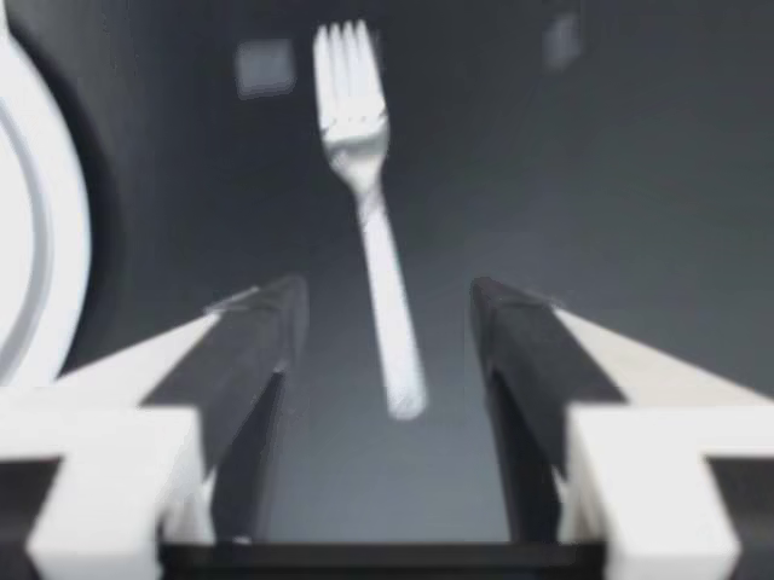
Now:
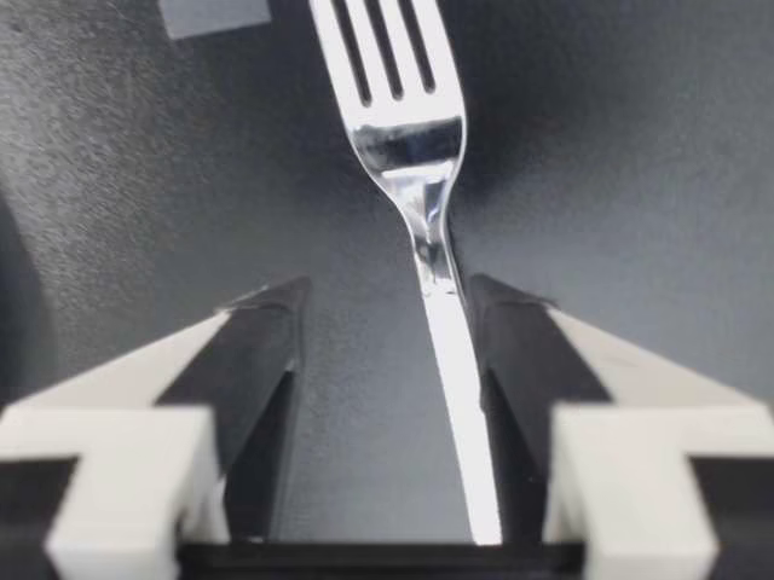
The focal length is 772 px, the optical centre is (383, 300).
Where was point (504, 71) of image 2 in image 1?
[411, 101]
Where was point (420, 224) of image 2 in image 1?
[370, 174]
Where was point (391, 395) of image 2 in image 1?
[347, 286]
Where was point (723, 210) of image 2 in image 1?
[517, 176]
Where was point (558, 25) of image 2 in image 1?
[435, 80]
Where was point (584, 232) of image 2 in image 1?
[451, 186]
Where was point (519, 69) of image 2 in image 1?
[418, 100]
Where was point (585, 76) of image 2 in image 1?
[448, 105]
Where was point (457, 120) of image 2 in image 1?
[390, 118]
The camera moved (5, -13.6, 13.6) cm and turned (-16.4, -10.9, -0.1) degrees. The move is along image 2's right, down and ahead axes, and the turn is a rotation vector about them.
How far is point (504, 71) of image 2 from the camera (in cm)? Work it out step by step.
In image 1: (411, 101)
Lens distortion: small
Without the rotation = (411, 101) rotated by (16.4, 10.9, 0.1) degrees = (576, -172)
Disparity in y = -172 − 71 = -243 px
Pixels from centre = -172 − 300 = -472 px
Depth = (focal length × move down − pixels from centre × move ahead) ÷ disparity = (772 × (-13.6) − (-472) × 13.6) ÷ (-243) = (-10499.2 − (-6419.2)) ÷ (-243) = -4080 ÷ (-243) = 16.8 cm
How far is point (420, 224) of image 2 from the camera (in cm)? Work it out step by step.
In image 1: (370, 174)
Lens distortion: small
Without the rotation = (370, 174) rotated by (16.4, 10.9, 0.1) degrees = (526, -76)
Disparity in y = -76 − 224 = -300 px
Pixels from centre = -76 − 300 = -376 px
Depth = (focal length × move down − pixels from centre × move ahead) ÷ disparity = (772 × (-13.6) − (-376) × 13.6) ÷ (-300) = (-10499.2 − (-5113.6)) ÷ (-300) = -5385.6 ÷ (-300) = 18.0 cm
